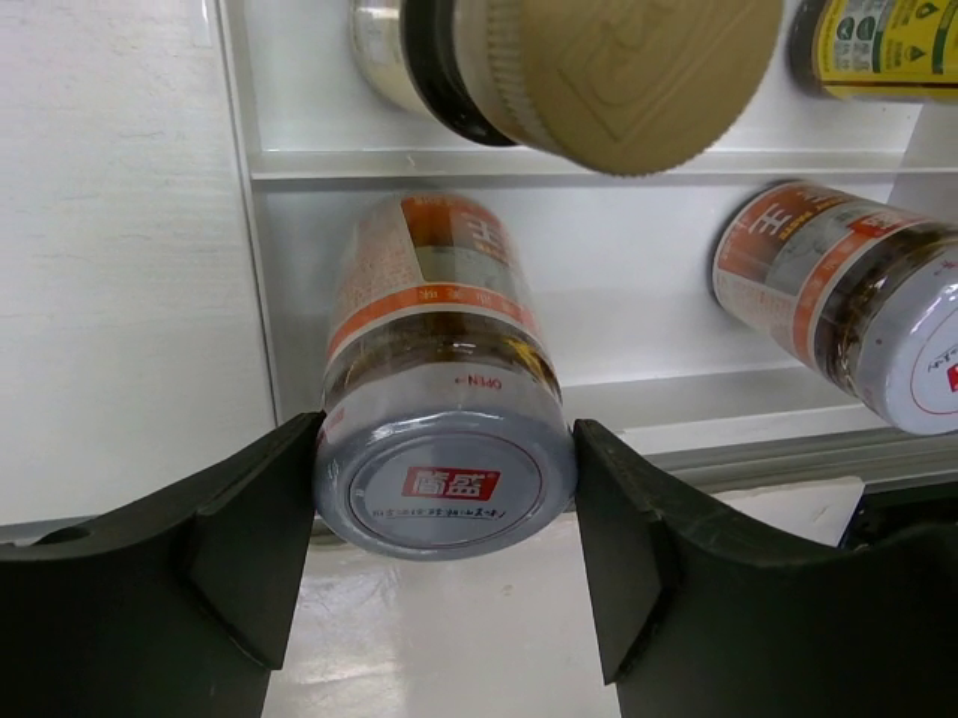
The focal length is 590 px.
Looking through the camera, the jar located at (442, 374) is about 4.8 in away.
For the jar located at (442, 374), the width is 2.1 in.
